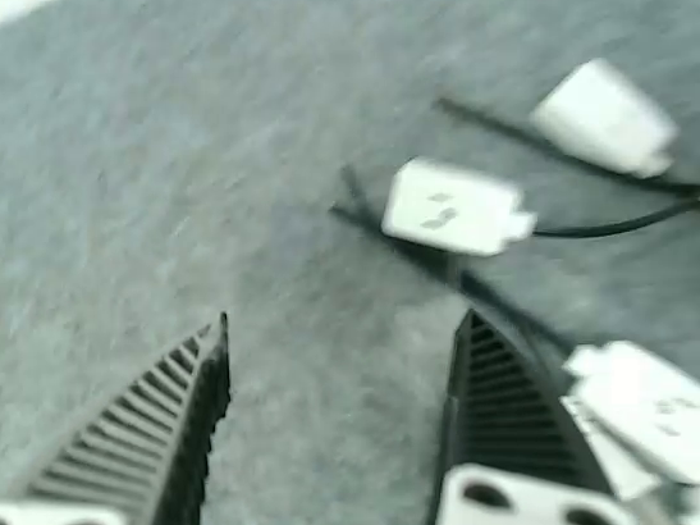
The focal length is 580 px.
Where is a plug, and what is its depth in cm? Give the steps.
Location: (594, 117)
Opposite edges: (559, 84), (661, 172)
Apparent span = √((661 − 559)² + (172 − 84)²) = 135 px
True span ≈ 5.8 cm
Distance from the camera = focal length × true span ÷ apparent span = 580 × 5.8 ÷ 135 = 24.9 cm
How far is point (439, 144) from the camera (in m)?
0.281
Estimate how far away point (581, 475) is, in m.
0.076
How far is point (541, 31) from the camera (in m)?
0.298
